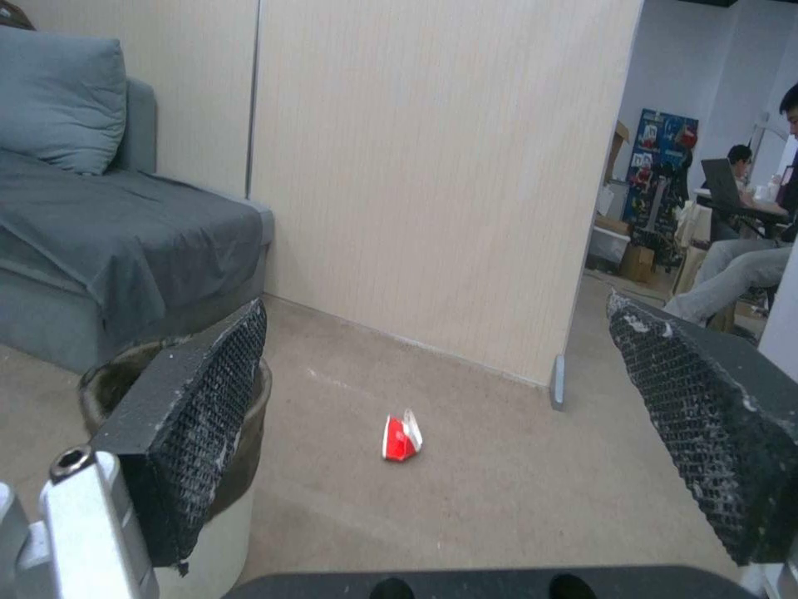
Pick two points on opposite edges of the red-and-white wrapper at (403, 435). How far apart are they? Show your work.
True size ≈ 10.1 cm
Opposite edges: (383, 435), (421, 435)
Apparent size = 421 - 383 = 38 px
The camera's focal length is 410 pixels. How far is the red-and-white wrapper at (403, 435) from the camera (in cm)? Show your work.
Distance = focal length · true size / apparent size = 410 · 10.1 / 38 = 109.0 cm
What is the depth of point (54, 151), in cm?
138.1
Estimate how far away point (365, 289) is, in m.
1.63
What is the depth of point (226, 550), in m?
0.62
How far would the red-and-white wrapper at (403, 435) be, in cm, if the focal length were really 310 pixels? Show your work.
Distance = focal length · true size / apparent size = 310 · 10.1 / 38 = 82.4 cm
